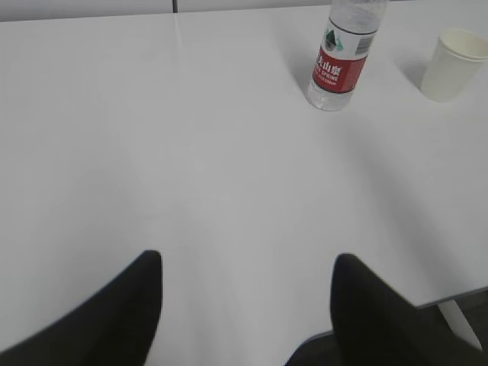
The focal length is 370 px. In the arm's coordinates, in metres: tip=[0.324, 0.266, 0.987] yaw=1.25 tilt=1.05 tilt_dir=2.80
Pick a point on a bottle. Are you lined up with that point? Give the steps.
Bottle: pixel (354, 19)
Spot straight below the gripper: below the picture
Error right in the picture ≈ 0.125 m
Error up in the picture ≈ 0.356 m
Picture right, in the arm's axes = (cos(yaw), sin(yaw)) = (cos(1.25), sin(1.25)) = (0.315, 0.949)
Picture up, in the arm's axes = (-sin(yaw), cos(yaw)) = (-0.949, 0.315)
Move = error right × picture right + error up × picture up = 0.125 × (0.315, 0.949) + 0.356 × (-0.949, 0.315) = (-0.298, 0.231) m
Goal = tip + move = (0.324, 0.266) + (-0.298, 0.231) = (0.026, 0.497) m
Distance to move = √((-0.298)² + 0.231²) = 0.377 m
Lined up (within 0.02 m)? 0.377 ≥ 0.02, so no
